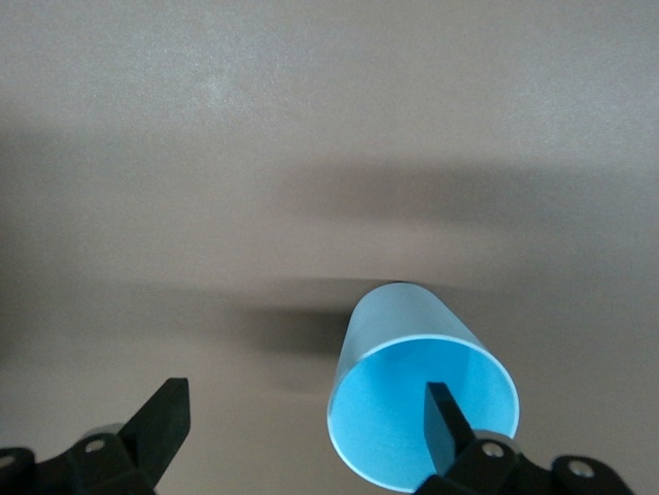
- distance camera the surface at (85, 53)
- 19.7 centimetres
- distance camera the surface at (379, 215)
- 21.9 centimetres
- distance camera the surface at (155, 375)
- 25.2 centimetres
